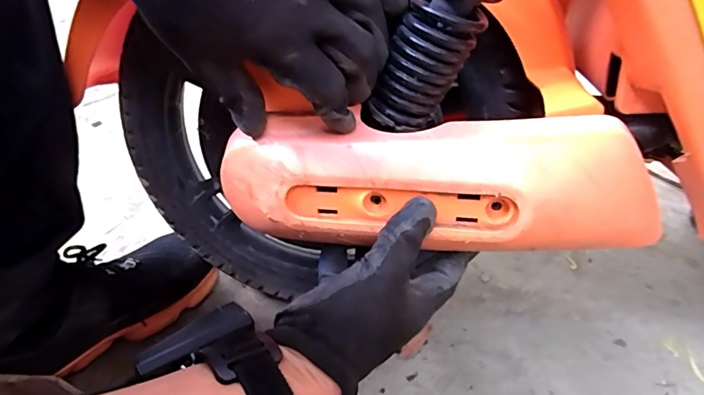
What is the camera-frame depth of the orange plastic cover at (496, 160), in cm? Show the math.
Opposite edges: (219, 179), (650, 179)
Real size across the line of sight ~ 29.2 cm
Size in the image = 650 - 219 = 431 px
Focal length ~ 450 px
Distance from the camera = focal length * real size / size in the image = 450 * 29.2 / 431 = 30.5 cm
